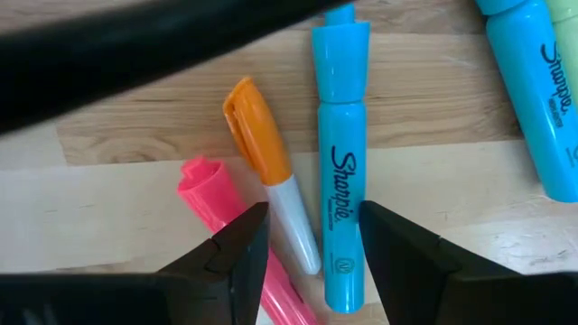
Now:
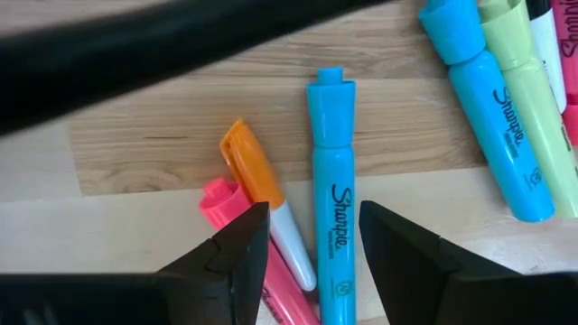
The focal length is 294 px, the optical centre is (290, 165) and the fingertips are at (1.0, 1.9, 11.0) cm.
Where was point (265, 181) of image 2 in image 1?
[270, 149]
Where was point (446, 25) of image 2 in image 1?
out of view
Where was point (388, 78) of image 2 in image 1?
[414, 32]
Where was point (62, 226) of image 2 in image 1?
[48, 199]
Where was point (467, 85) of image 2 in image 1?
[508, 39]
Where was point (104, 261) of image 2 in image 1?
[94, 239]
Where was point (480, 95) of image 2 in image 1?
[523, 51]
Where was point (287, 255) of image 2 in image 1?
[292, 237]
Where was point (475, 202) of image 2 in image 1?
[503, 179]
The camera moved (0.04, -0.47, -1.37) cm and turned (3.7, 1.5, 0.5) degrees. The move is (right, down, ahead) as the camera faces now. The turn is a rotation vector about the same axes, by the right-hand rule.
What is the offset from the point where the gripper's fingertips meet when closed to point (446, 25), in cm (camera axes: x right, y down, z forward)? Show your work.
Same point in image 1: out of view, so can't triangulate
Depth: about 10.6 cm
Right of the camera = (x - centre x) * depth / focal length = (446 - 290) * 10.6 / 294 = 5.6 cm
Down from the camera = (y - centre y) * depth / focal length = (25 - 165) * 10.6 / 294 = -5.0 cm
From the fingertips = (right, down, depth) - fingertips = (5.6, -5.0, 10.6) - (1.0, 1.9, 11.0) = (4.6, -6.9, -0.4) cm
If I closed now, would that point be between the fingertips? no
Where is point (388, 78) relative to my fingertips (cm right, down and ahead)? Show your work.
Same point in image 1: (414, 32)
Lens distortion: small
Corrected for the turn = (414, 32) rotated by (-3.7, -1.5, -0.5) degrees = (401, 54)
Parallax in y = 54 - 78 = -24 px
Pixels from centre = 54 - 165 = -111 px
Depth = (focal length * move down - pixels from centre * move ahead) / parallax = (294 * (-0.47) - (-111) * (-1.37)) / (-24) = (-138.18 - 152.07) / (-24) = -290.25 / (-24) = 12.1 cm
Right of the camera = (x - centre x) * depth / focal length = (388 - 290) * 12.1 / 294 = 4.0 cm
Down from the camera = (y - centre y) * depth / focal length = (78 - 165) * 12.1 / 294 = -3.6 cm
From the fingertips = (right, down, depth) - fingertips = (4.0, -3.6, 12.1) - (1.0, 1.9, 11.0) = (3.0, -5.5, 1.1) cm
If I closed now, would that point be between the fingertips? no
